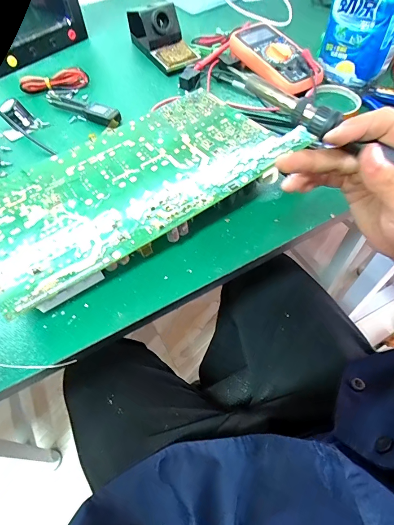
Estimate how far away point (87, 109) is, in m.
0.515
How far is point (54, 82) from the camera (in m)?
0.548
